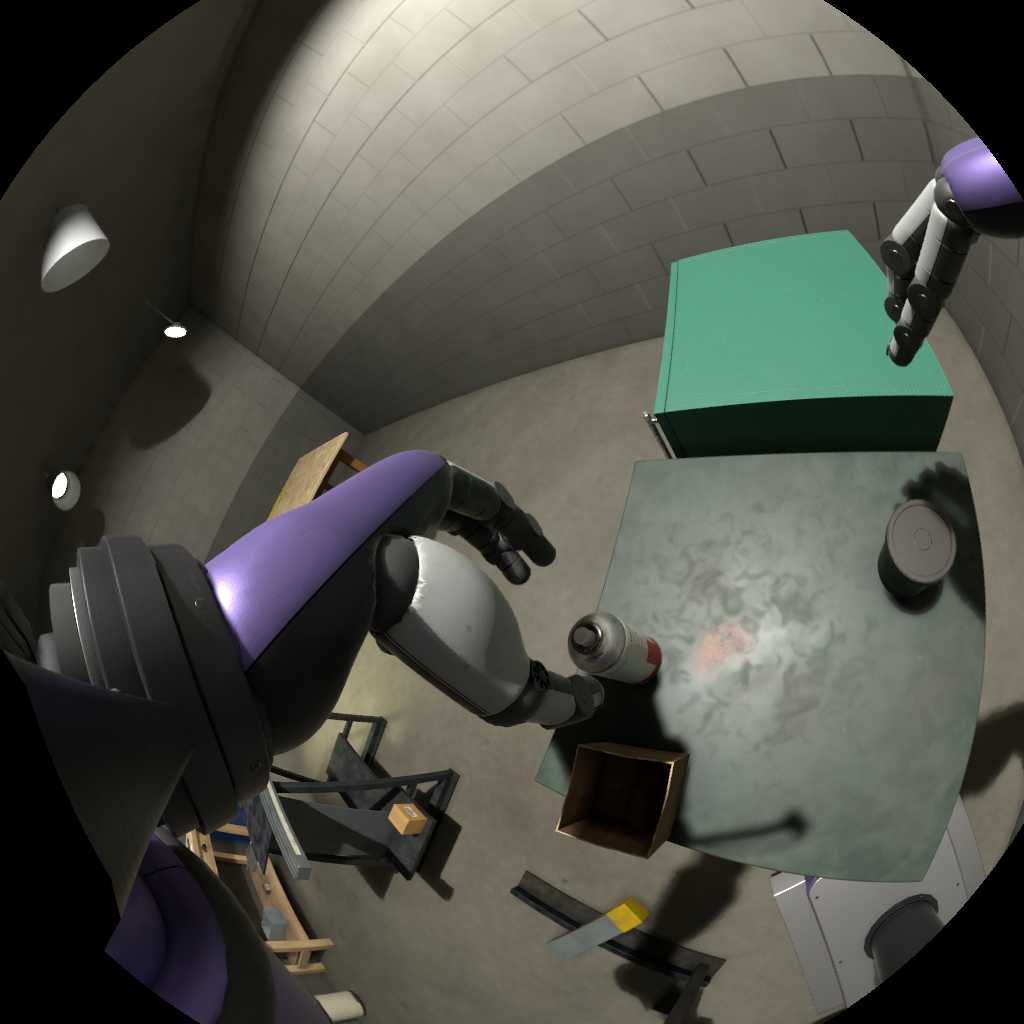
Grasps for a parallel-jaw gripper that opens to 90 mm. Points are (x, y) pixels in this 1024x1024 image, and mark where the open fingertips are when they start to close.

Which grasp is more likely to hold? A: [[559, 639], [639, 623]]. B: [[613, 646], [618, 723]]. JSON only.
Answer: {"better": "A", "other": "finger_hits_object"}

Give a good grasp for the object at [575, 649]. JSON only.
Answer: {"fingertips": [[583, 606], [615, 680]]}

